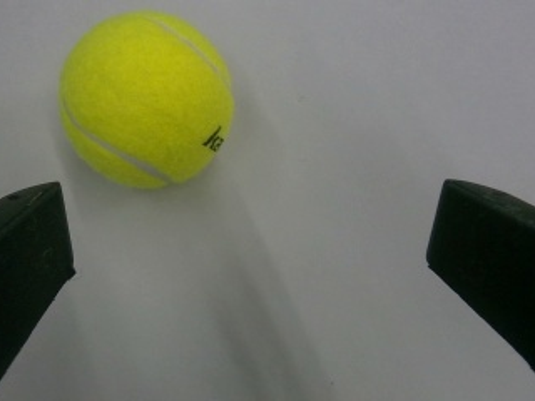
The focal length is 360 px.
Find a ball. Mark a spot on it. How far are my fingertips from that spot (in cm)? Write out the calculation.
Where the fingertips would meet: pixel (252, 221), depth: about 11.2 cm
Ball: pixel (146, 99), depth: about 11.4 cm
Ahead = object depth - fingertip depth = 11.4 - 11.2 = 0.2 cm
Right of the fingertips: about -3.3 cm
Down from the fingertips: about -3.8 cm
Straight-line distance = sqrt(ahead^2 + right^2 + down^2) = sqrt(0.2^2 + (-3.3)^2 + (-3.8)^2) = 5.0 cm
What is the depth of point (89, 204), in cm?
16.3
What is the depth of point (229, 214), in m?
0.17
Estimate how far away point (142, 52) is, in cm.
11.4
